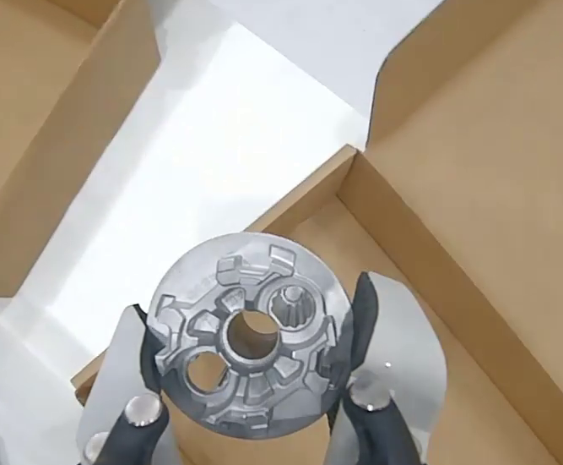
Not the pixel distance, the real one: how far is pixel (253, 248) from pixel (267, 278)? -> Roughly 0.9 cm
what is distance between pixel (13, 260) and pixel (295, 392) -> Roughly 23.7 cm
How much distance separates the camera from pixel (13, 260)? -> Roughly 25.8 cm
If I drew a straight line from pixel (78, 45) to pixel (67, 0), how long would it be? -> Roughly 3.1 cm
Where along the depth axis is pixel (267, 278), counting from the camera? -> Roughly 11.1 cm
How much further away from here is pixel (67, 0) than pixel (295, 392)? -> Roughly 20.0 cm
